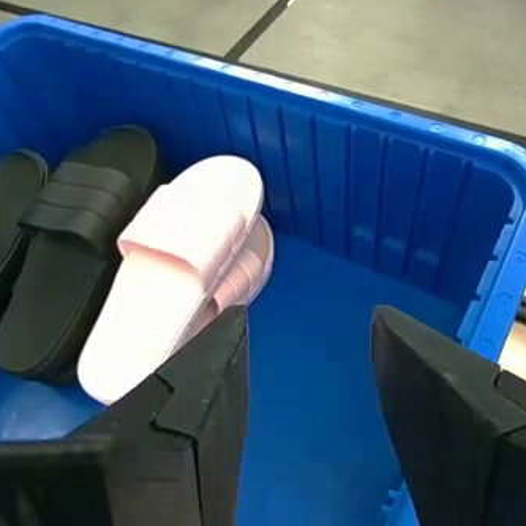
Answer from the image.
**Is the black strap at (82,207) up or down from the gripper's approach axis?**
The gripper should go down.

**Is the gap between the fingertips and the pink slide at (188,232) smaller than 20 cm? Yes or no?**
no

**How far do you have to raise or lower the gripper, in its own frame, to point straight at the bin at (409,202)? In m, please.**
The up/down offset of the bin at (409,202) from the tool axis, in the gripper's frame, is 0.071 m down.

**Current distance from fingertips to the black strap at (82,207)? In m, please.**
My estimate: 0.412 m.

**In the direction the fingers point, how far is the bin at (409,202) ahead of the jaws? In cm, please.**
The bin at (409,202) is 32.7 cm ahead.

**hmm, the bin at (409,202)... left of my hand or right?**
Right, judging by the image.

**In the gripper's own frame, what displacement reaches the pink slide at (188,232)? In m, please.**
It's 0.084 m left, 0.100 m down and 0.329 m forward.

